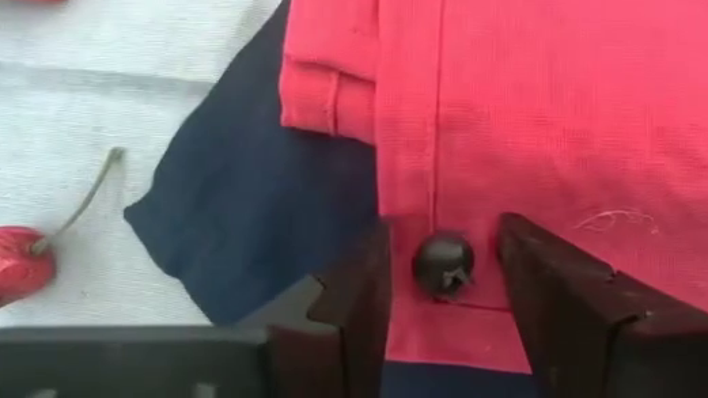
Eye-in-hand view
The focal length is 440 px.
### What's the depth of the red cloth near column 575, row 59 in this frame? Measure in cm. Digits only.
9.9

### In the end effector frame, what up/down move lines me up with the red cloth near column 575, row 59? Measure in cm.
up 4.1

### Work out how the tool tip must move in its own frame to touch the navy cloth near column 256, row 208. Measure in cm.
left 4.9, then up 0.4, then forward 0.4

### how far left or right do the fingers have to go to be in line with the red cloth near column 575, row 59
Measure in cm.
right 2.7

